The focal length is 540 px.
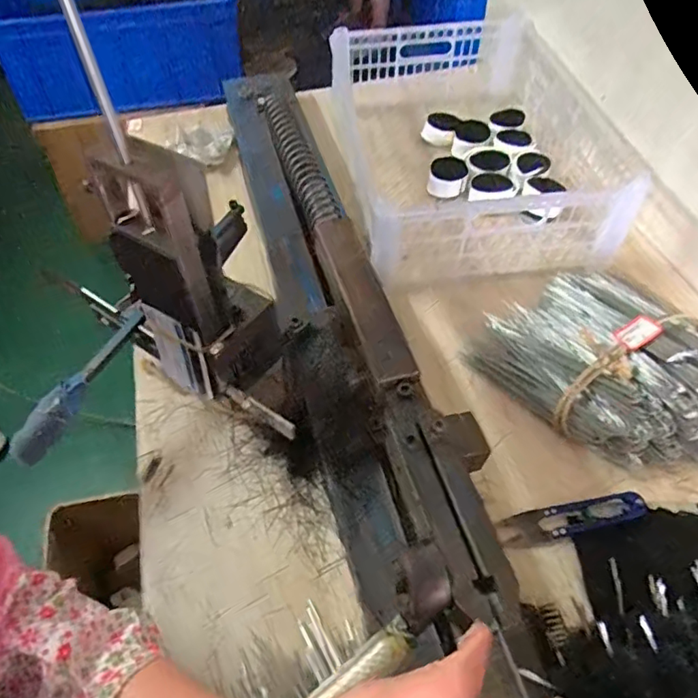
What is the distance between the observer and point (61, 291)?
4.069 feet

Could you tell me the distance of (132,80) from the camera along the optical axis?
1.163 meters

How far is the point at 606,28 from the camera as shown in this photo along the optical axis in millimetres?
613

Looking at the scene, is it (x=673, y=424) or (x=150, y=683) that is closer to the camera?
(x=150, y=683)

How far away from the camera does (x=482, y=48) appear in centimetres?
74.7

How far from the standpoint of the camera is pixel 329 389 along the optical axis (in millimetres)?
482

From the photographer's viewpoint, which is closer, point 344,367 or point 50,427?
point 50,427

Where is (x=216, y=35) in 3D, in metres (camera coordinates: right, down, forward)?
(-0.294, -0.692, 1.168)

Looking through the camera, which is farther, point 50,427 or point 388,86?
point 388,86

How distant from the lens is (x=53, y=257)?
117.2cm

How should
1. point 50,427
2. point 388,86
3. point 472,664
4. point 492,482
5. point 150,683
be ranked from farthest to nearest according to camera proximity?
point 388,86 → point 492,482 → point 50,427 → point 150,683 → point 472,664

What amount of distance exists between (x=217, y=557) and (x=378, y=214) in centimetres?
33.6

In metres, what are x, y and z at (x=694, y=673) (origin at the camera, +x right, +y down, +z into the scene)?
(0.197, 0.186, 0.320)

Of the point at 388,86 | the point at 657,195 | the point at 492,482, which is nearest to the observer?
the point at 492,482

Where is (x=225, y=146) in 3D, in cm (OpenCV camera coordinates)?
(-16.8, -27.4, 72.0)

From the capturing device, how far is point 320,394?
48.4 centimetres

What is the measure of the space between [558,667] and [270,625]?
19.5 cm

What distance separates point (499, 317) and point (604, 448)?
15.8 centimetres

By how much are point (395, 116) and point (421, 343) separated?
16.64 inches

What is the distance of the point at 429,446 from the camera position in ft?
1.020

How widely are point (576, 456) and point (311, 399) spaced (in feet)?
0.769

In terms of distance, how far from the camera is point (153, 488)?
0.457m

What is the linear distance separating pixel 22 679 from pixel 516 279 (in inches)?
21.18
